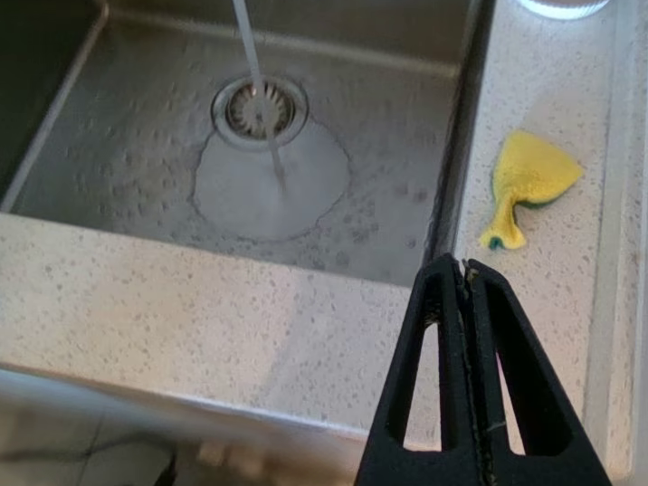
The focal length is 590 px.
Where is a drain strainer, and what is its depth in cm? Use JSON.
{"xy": [236, 108], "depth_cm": 72.4}
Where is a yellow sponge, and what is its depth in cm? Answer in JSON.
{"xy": [538, 171], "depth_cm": 42.4}
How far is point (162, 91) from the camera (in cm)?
72.7
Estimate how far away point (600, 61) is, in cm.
48.4
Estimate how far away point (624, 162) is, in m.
0.410
